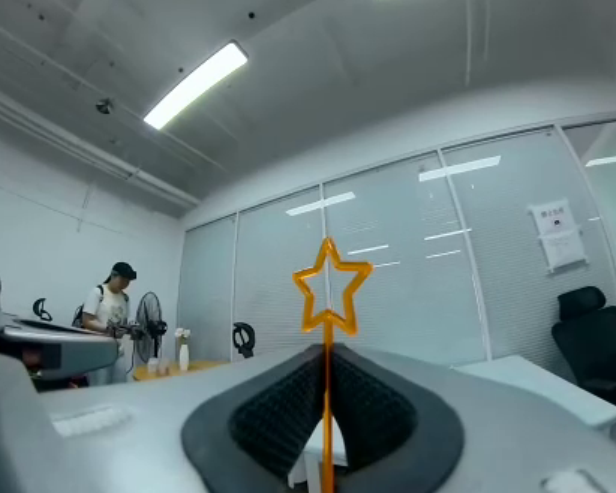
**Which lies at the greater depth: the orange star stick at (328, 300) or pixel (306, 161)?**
Pixel (306, 161) is the farther one.

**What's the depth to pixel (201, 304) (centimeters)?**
264.8 cm from the camera.

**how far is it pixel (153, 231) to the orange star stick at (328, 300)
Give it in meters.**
It comes to 2.722 m.

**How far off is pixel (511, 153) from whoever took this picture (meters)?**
1.338 m or so.

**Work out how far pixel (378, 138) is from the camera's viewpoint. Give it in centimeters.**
Depth: 198.2 cm.

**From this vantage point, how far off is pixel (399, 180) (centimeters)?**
I'd estimate 178.2 cm.

